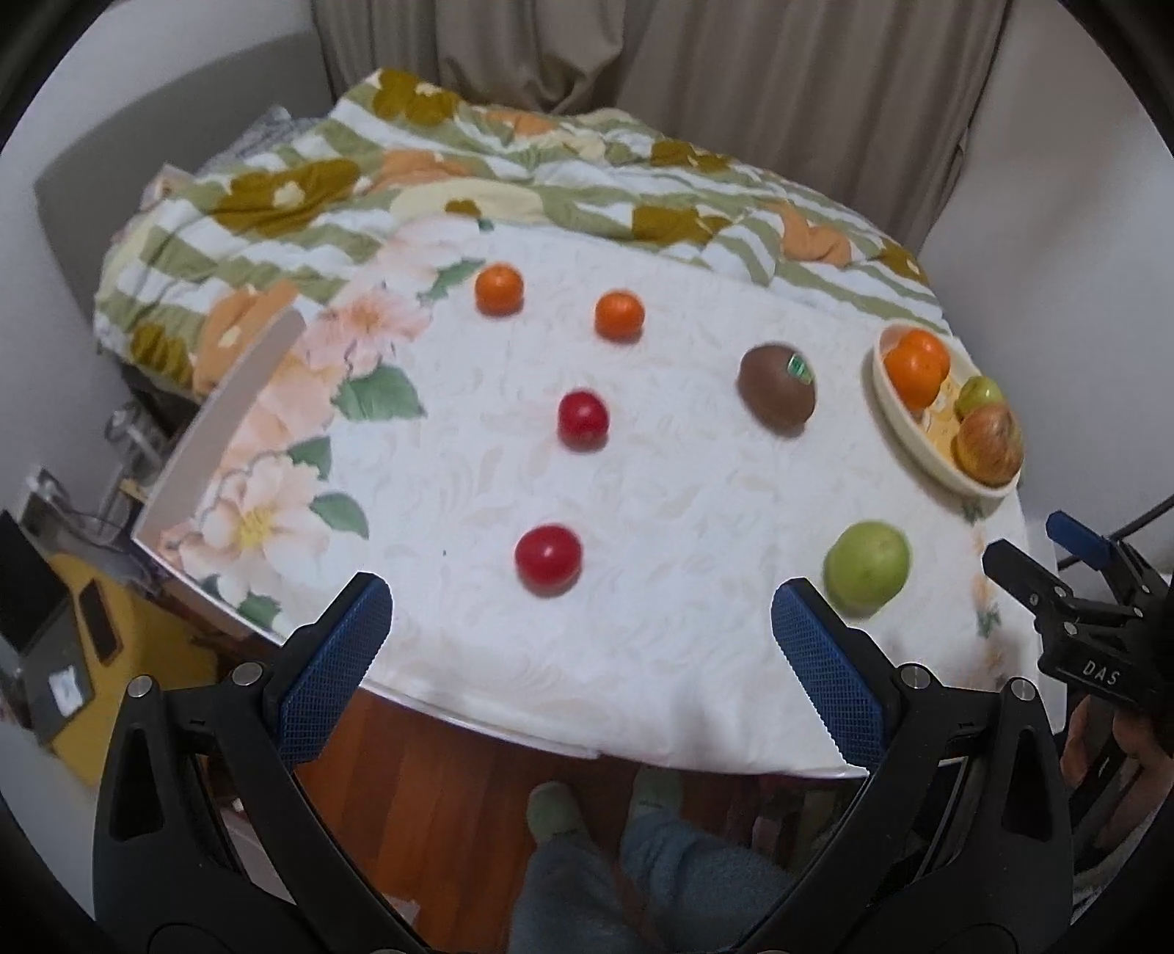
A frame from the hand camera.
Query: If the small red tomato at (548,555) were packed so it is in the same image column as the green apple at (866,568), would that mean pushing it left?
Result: no
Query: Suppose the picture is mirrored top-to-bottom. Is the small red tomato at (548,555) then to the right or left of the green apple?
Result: left
